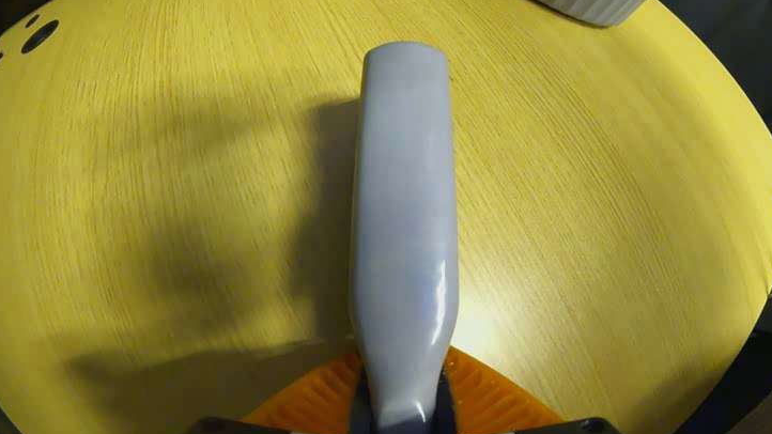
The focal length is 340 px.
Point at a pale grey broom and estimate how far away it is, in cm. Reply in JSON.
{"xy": [405, 202], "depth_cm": 9.4}
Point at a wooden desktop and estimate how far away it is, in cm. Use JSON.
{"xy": [149, 159], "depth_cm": 13.2}
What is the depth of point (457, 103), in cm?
17.2
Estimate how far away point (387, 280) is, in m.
0.088
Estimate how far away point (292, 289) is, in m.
0.128
